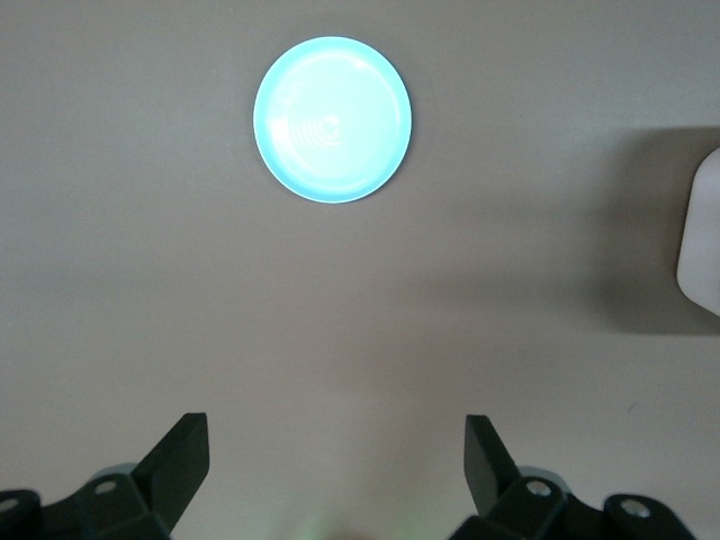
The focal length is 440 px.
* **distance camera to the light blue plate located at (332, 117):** 52 centimeters
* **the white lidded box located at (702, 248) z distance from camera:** 48 centimeters
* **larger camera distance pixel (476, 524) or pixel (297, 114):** pixel (297, 114)
